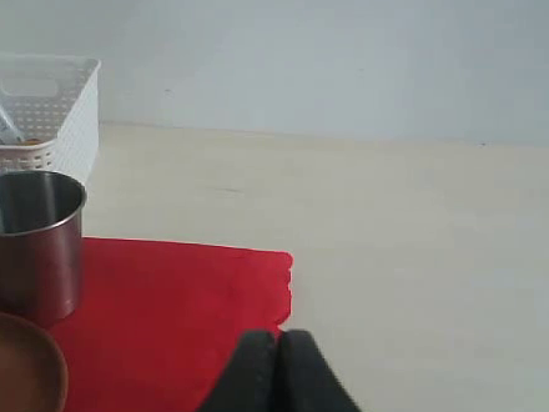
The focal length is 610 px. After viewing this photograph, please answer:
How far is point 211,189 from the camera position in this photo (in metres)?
0.58

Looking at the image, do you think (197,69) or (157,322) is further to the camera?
(197,69)

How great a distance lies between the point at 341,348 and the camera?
406 millimetres

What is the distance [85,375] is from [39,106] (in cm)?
35.9

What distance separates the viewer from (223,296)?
0.42 metres

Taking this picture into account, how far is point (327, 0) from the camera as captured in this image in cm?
61.9

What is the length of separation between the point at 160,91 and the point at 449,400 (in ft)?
1.50

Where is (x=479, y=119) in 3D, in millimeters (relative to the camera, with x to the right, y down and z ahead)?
(226, -95, 680)

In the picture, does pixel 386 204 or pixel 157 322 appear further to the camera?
pixel 386 204

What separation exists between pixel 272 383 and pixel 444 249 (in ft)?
1.45

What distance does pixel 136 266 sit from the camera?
1.460ft

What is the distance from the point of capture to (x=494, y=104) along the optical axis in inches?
26.35

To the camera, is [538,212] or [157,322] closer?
[157,322]

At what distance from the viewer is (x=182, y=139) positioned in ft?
2.22

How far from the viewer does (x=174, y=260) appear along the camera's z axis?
450 mm

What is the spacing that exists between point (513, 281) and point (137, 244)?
28.9 centimetres

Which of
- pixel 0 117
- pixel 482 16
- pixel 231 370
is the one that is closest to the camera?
pixel 231 370

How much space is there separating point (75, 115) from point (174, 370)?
0.810 feet

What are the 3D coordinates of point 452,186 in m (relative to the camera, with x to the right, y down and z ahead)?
(0.176, -0.019, 0.609)

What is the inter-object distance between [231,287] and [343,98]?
12.55 inches

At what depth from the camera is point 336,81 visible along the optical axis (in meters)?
0.67

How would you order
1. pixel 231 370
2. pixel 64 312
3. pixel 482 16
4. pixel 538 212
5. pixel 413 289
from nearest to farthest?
pixel 231 370, pixel 64 312, pixel 413 289, pixel 538 212, pixel 482 16

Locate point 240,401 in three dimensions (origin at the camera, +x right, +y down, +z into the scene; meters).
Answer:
(-0.005, 0.028, 0.089)
